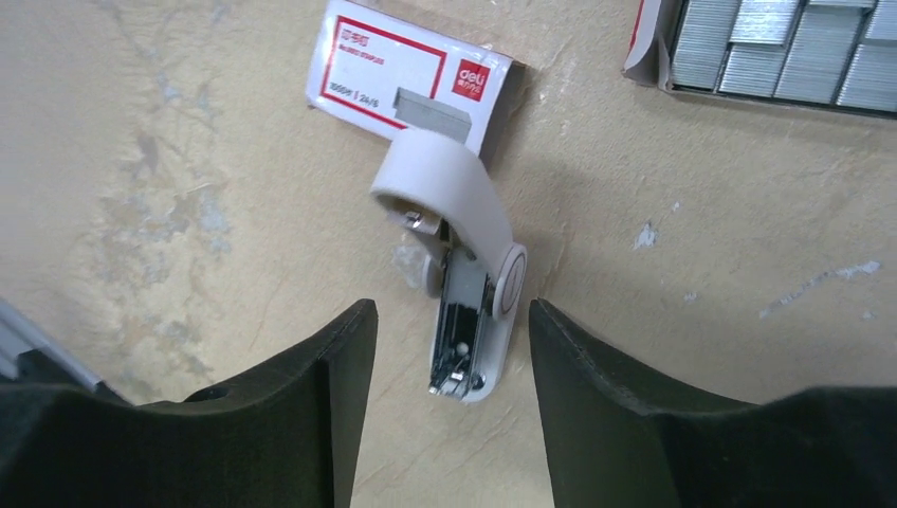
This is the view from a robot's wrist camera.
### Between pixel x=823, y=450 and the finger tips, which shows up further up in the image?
the finger tips

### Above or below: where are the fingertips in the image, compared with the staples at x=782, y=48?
below

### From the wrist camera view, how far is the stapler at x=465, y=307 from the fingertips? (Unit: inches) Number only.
0.2

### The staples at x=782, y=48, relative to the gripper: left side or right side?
right

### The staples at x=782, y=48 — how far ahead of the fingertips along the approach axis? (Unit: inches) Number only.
1.1

